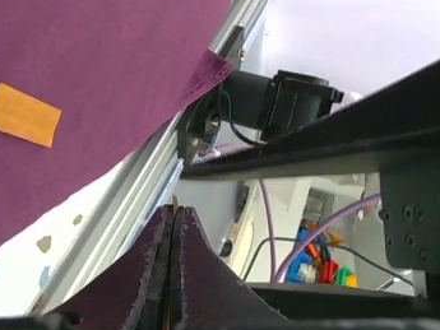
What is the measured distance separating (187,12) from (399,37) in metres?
0.470

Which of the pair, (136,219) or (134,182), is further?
(136,219)

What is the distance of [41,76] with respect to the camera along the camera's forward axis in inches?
9.48

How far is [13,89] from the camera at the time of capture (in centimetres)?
22.1

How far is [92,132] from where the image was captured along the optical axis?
31.1 centimetres

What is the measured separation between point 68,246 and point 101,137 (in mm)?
78

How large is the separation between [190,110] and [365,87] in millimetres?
448

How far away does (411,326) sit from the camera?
3.5cm

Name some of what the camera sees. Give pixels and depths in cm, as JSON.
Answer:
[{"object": "orange tag", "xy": [25, 114], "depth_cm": 23.5}]

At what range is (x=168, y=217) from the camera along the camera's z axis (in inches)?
5.09

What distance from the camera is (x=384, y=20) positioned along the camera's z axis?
0.756 metres

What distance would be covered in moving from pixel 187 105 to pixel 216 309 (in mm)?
430

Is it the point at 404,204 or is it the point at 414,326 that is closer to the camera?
the point at 414,326

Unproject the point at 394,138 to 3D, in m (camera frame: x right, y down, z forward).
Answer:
(0.047, -0.007, 0.135)

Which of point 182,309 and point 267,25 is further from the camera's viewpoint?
point 267,25

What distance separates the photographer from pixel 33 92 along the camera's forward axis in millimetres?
239

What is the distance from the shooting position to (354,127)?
0.144 meters

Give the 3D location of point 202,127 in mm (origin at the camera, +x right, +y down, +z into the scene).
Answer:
(-20, -44, 558)
